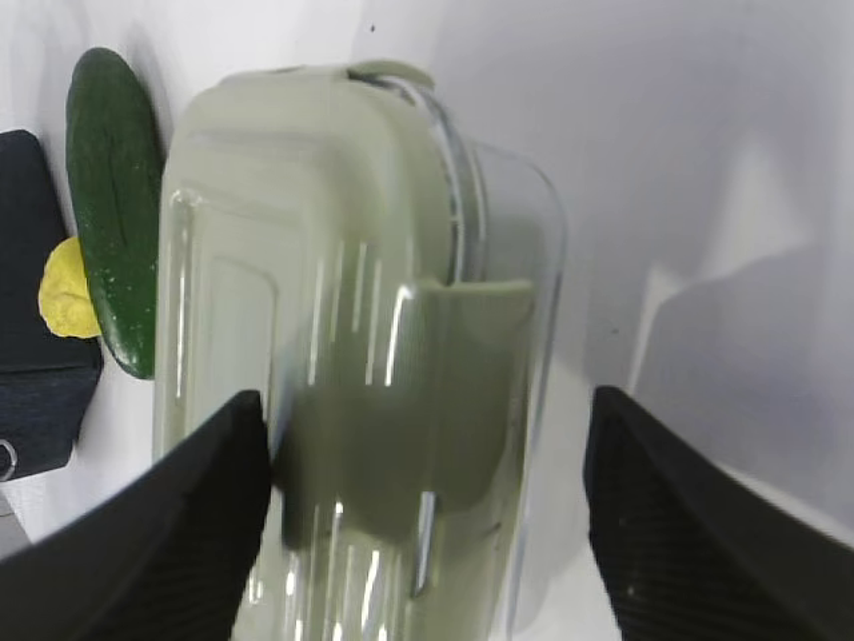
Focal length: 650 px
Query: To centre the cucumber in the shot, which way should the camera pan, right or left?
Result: Left
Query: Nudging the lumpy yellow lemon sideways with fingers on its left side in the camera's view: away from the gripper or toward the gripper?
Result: Toward the gripper
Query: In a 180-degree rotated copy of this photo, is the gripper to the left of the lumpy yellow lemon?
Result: Yes
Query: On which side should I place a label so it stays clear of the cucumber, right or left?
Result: Right
